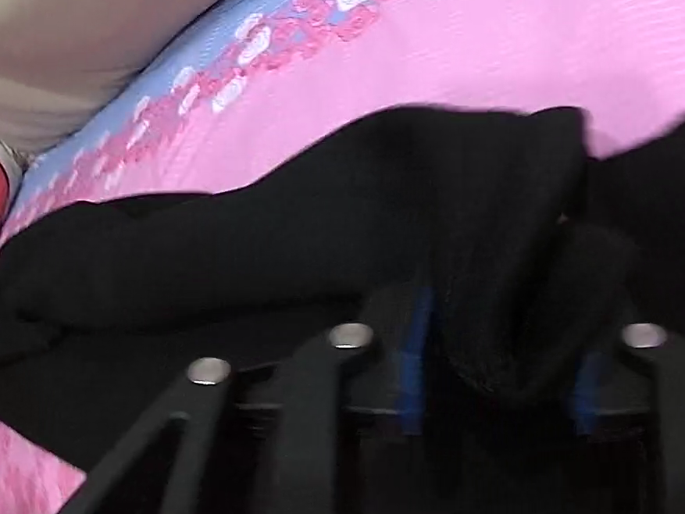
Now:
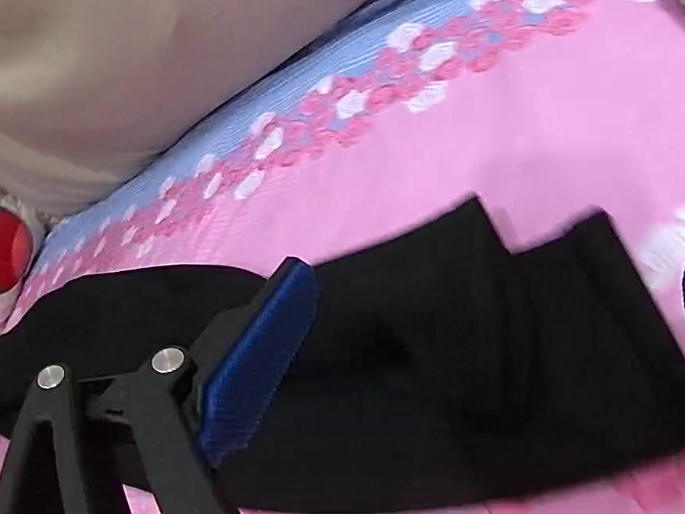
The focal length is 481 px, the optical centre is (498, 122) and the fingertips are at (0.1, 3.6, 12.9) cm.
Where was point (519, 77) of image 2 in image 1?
out of view
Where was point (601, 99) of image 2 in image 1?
out of view
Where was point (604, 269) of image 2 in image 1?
out of view
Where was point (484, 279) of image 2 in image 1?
[556, 190]
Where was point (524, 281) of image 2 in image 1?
[612, 192]
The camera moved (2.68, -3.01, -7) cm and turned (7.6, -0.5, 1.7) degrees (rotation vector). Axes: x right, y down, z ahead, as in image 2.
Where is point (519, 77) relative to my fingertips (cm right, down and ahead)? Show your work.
In image 1: out of view, so can't triangulate
Depth by eye ≈ 33.5 cm
Right of the camera = (x − centre x) × depth / focal length = (519 − 498) × 33.5 / 481 = 1.5 cm
Down from the camera = (y − centre y) × depth / focal length = (77 − 122) × 33.5 / 481 = -3.1 cm
Offset = (right, down, depth) − fingertips = (1.5, -3.1, 33.5) − (0.1, 3.6, 12.9) = (1.4, -6.7, 20.6) cm
Would closing now pinch that exact spot? no
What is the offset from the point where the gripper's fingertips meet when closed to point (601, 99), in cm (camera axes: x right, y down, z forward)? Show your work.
In image 1: out of view, so can't triangulate
Depth by eye ≈ 28.5 cm
Right of the camera = (x − centre x) × depth / focal length = (601 − 498) × 28.5 / 481 = 6.1 cm
Down from the camera = (y − centre y) × depth / focal length = (99 − 122) × 28.5 / 481 = -1.4 cm
Offset = (right, down, depth) − fingertips = (6.1, -1.4, 28.5) − (0.1, 3.6, 12.9) = (6.0, -5.0, 15.6) cm
Would closing now pinch that exact spot? no
